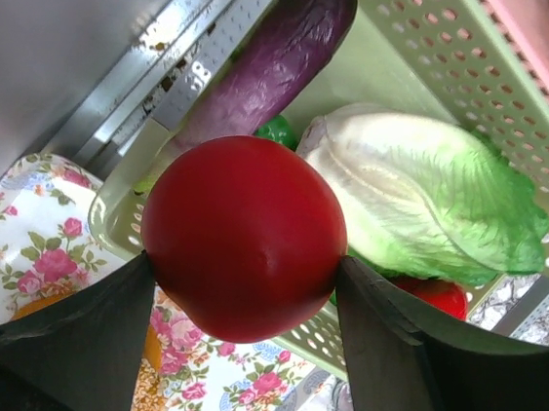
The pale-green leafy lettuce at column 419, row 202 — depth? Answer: 8.2 in
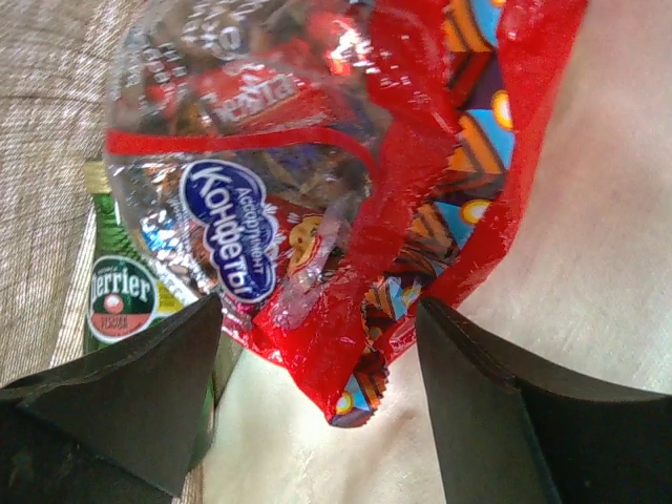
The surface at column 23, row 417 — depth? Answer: 2.1 in
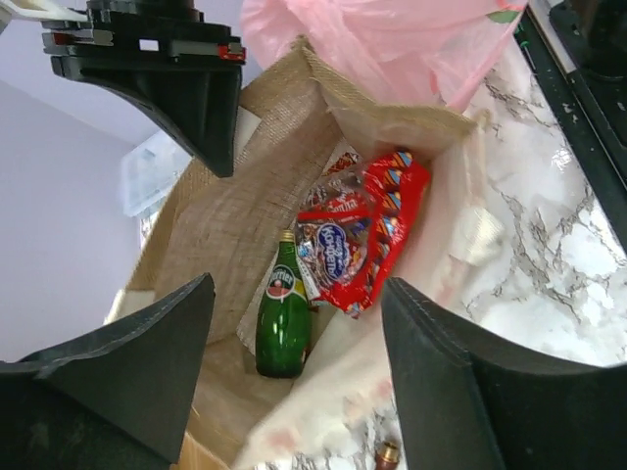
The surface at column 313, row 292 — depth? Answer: 18.2 in
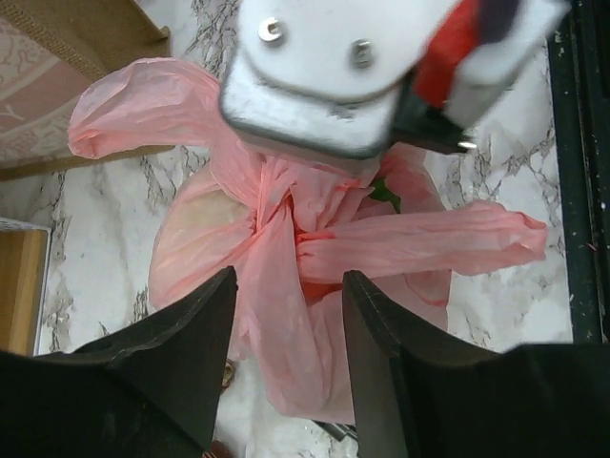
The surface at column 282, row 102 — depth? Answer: 3.2 in
